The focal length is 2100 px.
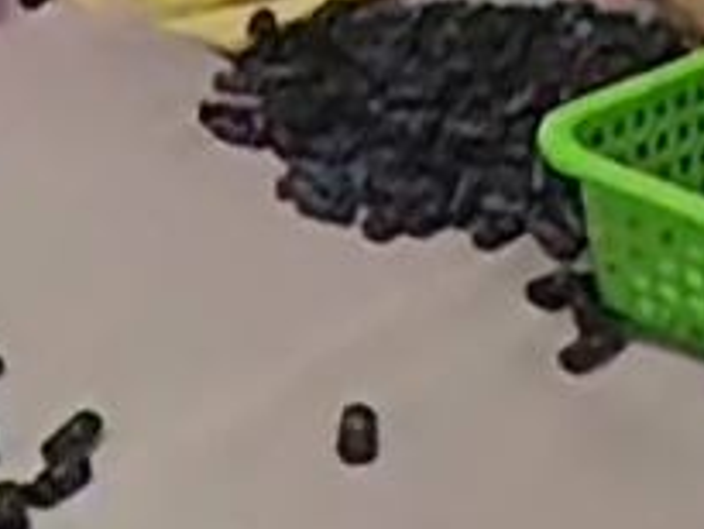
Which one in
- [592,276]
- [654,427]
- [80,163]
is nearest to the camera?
[654,427]

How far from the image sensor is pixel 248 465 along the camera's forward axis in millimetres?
750

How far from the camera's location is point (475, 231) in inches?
36.54

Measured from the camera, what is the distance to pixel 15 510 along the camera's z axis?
70.8cm

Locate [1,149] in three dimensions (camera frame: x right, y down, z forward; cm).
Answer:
(-16.3, -5.4, 96.8)

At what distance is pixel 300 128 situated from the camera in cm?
100.0

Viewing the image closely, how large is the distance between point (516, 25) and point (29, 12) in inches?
10.92

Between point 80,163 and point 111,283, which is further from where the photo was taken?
point 80,163

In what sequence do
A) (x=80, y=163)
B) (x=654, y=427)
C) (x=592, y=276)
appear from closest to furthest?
1. (x=654, y=427)
2. (x=592, y=276)
3. (x=80, y=163)

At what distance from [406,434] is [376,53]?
328 millimetres

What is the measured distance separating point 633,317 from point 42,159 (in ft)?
0.94

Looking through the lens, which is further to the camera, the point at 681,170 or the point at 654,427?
the point at 681,170

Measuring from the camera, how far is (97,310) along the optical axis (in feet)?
2.73

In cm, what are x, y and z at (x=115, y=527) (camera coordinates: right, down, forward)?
(-7.9, 8.8, 69.6)

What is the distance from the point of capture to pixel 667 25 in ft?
3.65

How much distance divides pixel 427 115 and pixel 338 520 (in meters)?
0.29

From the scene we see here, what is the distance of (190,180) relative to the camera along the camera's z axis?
97.3 cm

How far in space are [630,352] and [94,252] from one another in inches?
8.99

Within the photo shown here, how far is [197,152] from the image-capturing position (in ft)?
3.28

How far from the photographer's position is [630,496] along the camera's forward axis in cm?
79.3

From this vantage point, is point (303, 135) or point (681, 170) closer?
point (681, 170)

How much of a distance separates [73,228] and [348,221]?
12.2 cm

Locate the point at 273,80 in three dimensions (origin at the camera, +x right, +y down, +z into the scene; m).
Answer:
(-0.039, -0.091, 1.037)
